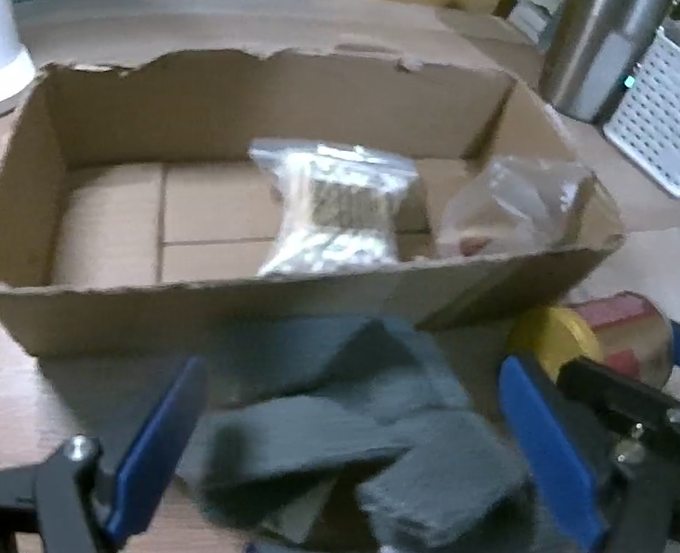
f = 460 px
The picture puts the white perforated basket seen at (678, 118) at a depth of 11.0 in.
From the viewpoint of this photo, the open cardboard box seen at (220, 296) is 5.3 in away.
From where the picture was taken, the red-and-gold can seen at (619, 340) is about 5.8 in away.
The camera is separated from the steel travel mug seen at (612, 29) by 11.0 in.
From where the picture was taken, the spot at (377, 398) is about 5.5 in away.
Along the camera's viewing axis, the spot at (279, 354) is 5.9 in out.
